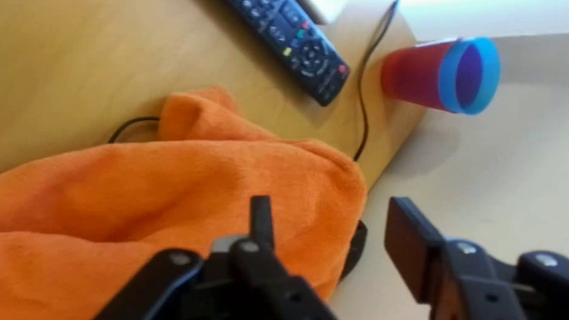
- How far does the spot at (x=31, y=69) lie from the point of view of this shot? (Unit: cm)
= 31.7
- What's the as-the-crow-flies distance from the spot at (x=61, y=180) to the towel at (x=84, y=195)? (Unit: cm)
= 1.8
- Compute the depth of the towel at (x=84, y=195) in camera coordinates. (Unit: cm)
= 30.6
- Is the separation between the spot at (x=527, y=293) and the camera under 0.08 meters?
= Nope.
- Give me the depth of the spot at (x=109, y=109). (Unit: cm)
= 35.4
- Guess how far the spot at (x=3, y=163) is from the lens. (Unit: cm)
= 31.6
